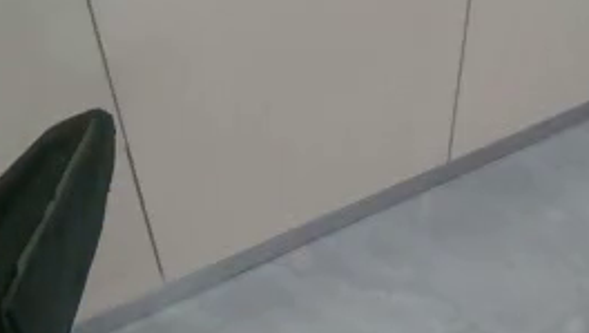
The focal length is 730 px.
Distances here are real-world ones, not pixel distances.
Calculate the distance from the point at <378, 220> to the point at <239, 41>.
I'd say 42.0 cm.
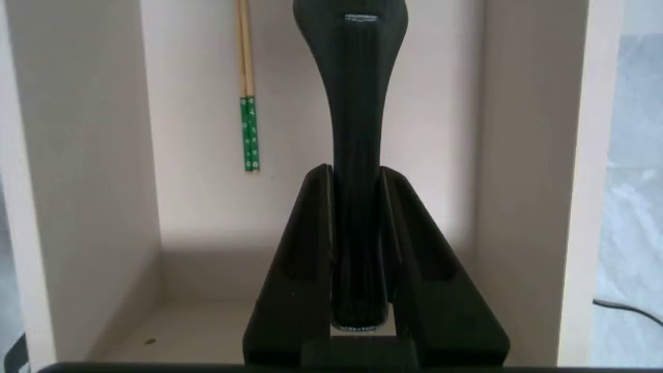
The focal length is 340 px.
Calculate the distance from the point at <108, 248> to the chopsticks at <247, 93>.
I'd say 18.3 cm.
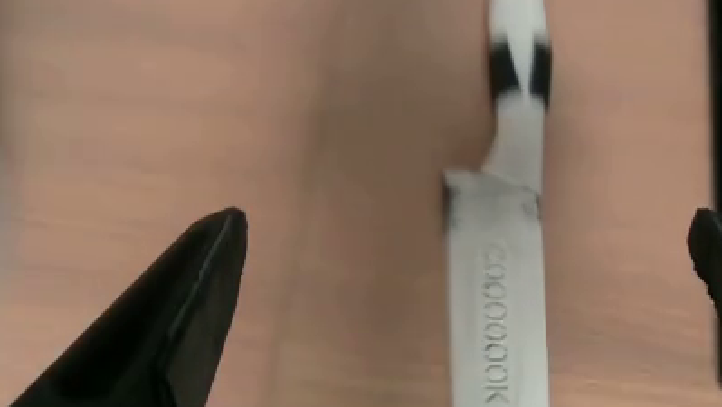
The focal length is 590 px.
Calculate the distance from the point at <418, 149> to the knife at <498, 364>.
I'd say 12.0 cm.
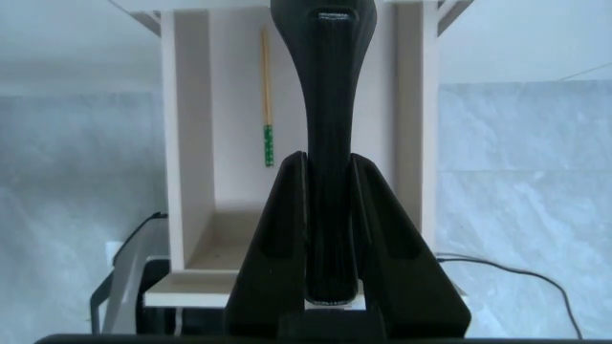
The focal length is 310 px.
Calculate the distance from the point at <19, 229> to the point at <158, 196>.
I'd say 49.2 cm.
